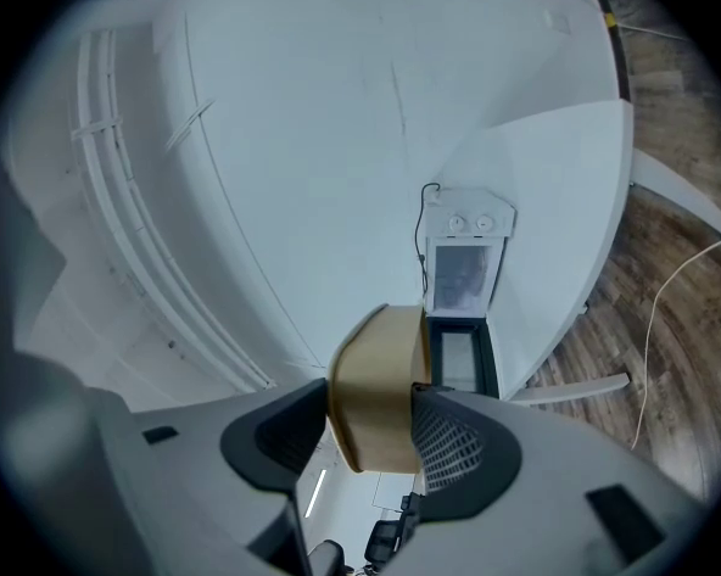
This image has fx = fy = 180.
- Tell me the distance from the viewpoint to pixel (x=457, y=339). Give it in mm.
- Approx. 638 mm
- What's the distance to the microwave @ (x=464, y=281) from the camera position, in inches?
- Approx. 25.6 in
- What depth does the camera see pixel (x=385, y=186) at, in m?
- Approx. 0.808 m
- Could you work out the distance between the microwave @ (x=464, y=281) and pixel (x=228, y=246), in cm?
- Approx. 180.8 cm
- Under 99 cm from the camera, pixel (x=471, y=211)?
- Yes
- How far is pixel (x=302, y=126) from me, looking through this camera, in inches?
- Approx. 28.0 in
